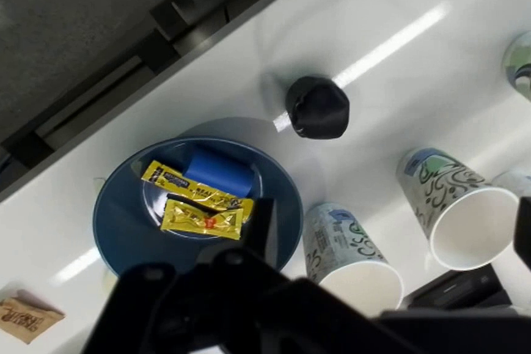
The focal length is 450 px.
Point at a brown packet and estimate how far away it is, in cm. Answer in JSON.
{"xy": [22, 319], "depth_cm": 46.1}
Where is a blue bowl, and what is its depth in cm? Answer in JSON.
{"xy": [131, 243], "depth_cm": 41.3}
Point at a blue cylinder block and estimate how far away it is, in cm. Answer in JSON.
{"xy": [220, 172], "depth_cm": 40.6}
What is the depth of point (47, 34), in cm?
114.0
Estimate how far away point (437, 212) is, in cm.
38.1
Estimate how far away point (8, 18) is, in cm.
110.5
